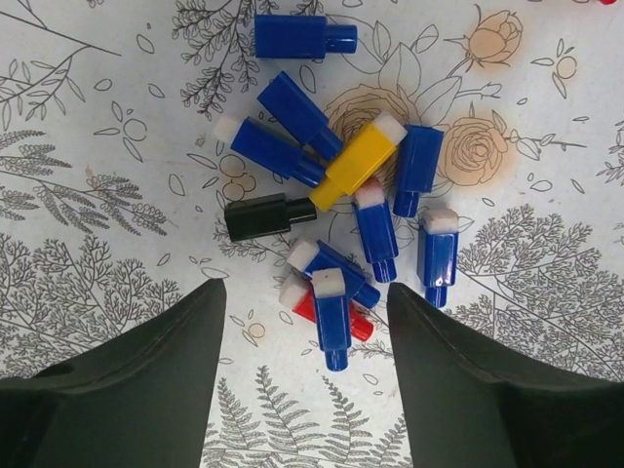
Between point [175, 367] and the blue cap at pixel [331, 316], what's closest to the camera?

point [175, 367]

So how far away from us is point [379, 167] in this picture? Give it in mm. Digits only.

158

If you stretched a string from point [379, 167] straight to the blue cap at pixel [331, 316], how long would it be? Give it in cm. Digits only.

5.9

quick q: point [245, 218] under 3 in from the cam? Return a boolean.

false

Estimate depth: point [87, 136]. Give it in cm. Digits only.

15.2

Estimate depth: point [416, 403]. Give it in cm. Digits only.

10.9

